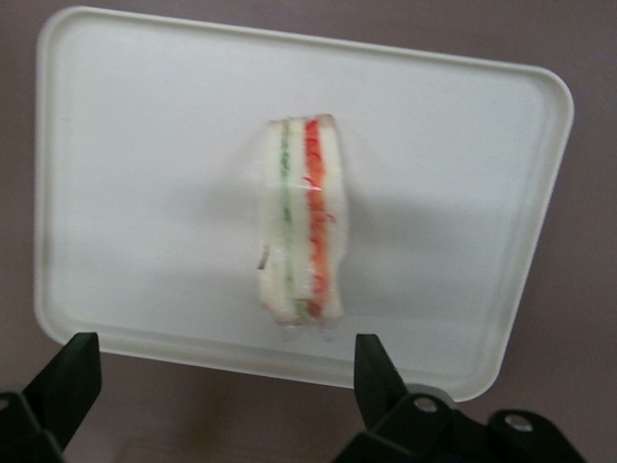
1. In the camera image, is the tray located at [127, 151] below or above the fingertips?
above
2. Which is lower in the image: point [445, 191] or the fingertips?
the fingertips
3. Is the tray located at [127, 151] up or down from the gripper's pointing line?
up
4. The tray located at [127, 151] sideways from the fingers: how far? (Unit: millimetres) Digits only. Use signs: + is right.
-89
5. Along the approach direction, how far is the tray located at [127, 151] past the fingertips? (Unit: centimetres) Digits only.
17.8
